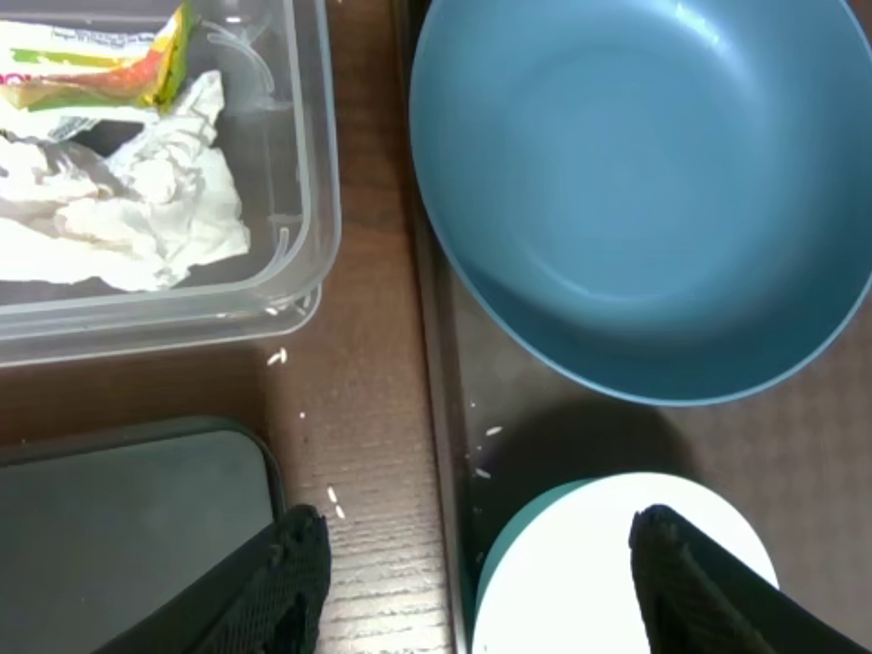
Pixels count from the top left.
which way from the gripper is the white bowl at (571, 578) in the image, left or right? Return JSON.
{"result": "right"}
State which way the snack wrapper at (55, 66) must move sideways for it to be horizontally centred in the photo. Return JSON.
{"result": "right"}
Down or up — which way should the gripper shift in the frame to retreat from the white bowl at (571, 578)? Return JSON.
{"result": "up"}
The white bowl at (571, 578) stays where it is. Does the snack wrapper at (55, 66) need to move up or down in the image to get there? Return JSON.
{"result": "down"}
